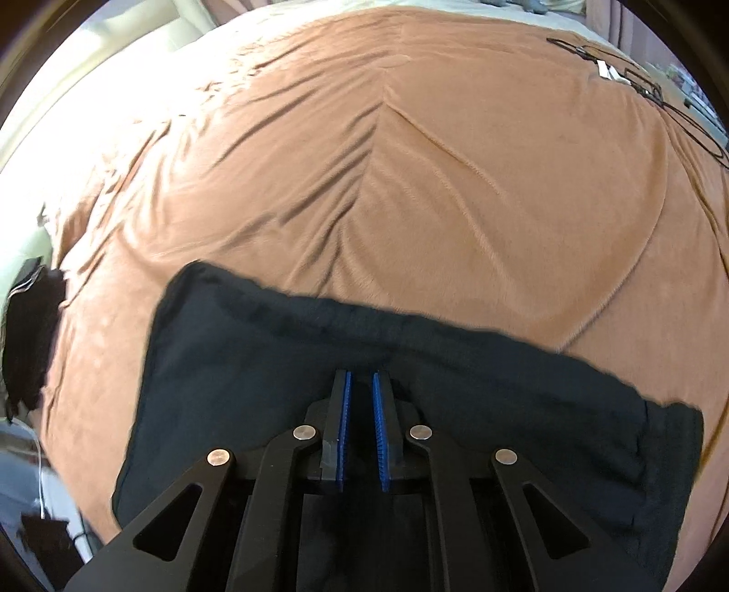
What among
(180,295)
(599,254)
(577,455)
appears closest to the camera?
(577,455)

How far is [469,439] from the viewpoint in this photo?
102mm

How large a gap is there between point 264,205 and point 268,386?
133 millimetres

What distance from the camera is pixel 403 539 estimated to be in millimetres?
92

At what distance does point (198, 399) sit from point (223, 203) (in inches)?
6.23

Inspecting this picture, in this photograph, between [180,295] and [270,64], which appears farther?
[270,64]

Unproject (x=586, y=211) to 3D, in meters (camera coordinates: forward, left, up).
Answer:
(0.135, -0.139, 0.059)

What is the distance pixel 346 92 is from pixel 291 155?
0.102 m

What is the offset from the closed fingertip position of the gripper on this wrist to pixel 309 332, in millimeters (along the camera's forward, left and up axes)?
(11, 27, 24)

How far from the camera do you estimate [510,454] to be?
0.217 ft

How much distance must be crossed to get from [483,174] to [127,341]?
0.996 feet

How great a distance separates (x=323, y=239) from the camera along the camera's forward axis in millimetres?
171

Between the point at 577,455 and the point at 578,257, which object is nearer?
the point at 577,455

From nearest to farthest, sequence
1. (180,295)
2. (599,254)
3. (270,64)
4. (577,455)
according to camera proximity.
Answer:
(577,455) < (599,254) < (180,295) < (270,64)

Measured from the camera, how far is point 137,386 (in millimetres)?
169

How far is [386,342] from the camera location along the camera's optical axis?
13.1 cm

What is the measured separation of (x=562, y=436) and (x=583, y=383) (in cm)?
2.5

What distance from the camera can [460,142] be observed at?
0.571 feet

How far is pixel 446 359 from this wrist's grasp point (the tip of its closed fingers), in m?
0.039

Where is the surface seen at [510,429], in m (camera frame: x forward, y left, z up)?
(0.098, -0.059, -0.049)

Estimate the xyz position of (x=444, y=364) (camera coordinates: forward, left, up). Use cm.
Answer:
(11.8, -3.5, -2.5)

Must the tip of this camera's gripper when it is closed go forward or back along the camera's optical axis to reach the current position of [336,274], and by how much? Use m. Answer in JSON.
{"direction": "forward", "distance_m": 0.030}

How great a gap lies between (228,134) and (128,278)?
0.190 meters

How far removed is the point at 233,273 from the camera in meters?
0.168

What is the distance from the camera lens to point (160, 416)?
139 millimetres

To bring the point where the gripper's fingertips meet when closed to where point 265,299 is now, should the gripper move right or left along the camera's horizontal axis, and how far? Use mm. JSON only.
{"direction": "left", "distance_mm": 53}

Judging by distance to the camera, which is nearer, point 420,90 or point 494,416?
point 494,416
